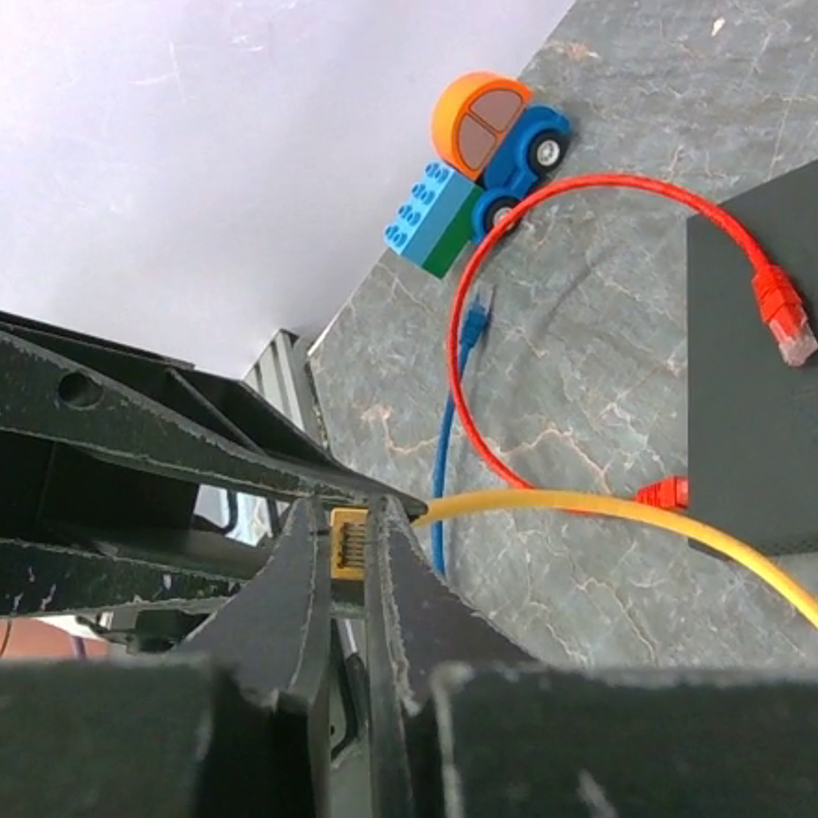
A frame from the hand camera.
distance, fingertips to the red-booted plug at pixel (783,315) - 9 in.
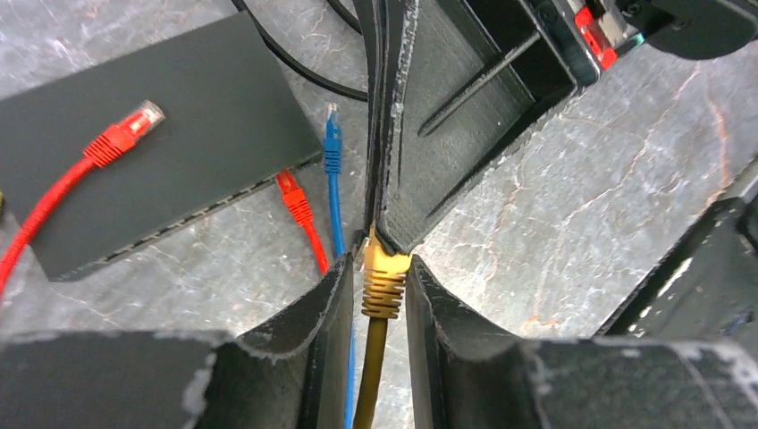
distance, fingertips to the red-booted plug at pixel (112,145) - 6 in.
